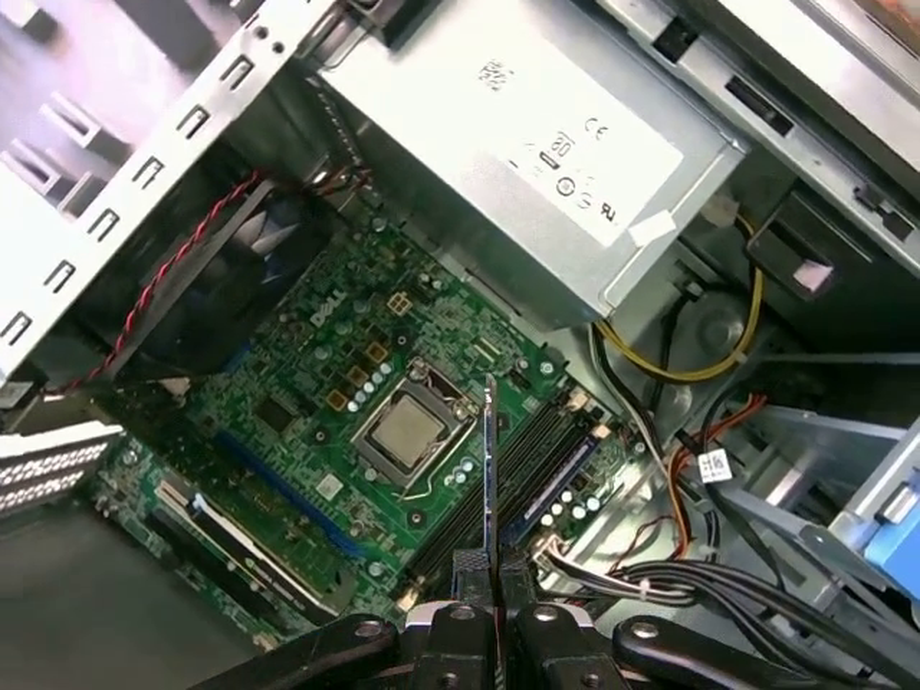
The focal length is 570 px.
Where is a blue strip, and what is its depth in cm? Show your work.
Pixel: (347, 545)
Edge pixels: (217, 432), (359, 555)
Apparent span = √((359 - 217)² + (555 - 432)²) = 188 px
True span ≈ 11.0 cm
Depth = focal length · true span / apparent span = 570 · 11.0 / 188 = 33.4 cm
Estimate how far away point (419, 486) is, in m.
0.338
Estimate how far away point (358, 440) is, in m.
0.334
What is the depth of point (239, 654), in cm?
32.5
